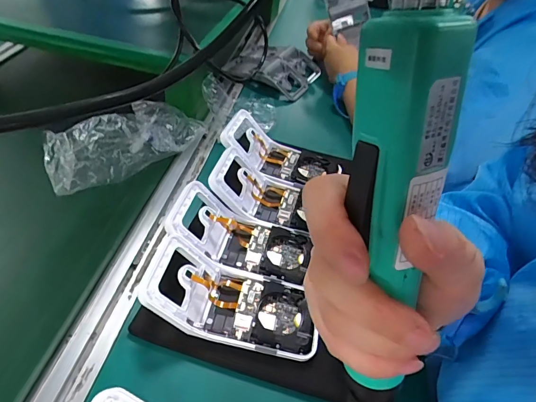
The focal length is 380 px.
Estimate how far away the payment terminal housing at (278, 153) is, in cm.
53.6
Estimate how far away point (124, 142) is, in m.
0.505
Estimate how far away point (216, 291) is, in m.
0.336
